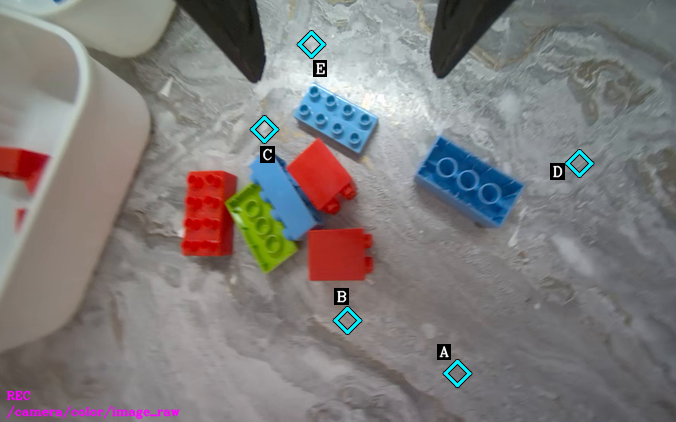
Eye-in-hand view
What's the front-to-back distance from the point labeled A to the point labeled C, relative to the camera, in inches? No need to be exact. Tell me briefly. Roughly 2 inches farther from the camera.
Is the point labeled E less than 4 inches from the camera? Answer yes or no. No
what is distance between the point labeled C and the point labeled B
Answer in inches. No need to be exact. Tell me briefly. Just about 6 inches.
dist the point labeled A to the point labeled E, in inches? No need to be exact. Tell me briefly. Best guess: 11 inches.
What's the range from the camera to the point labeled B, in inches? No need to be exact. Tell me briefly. About 7 inches from the camera.
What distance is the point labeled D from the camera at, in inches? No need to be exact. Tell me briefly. 7 inches.
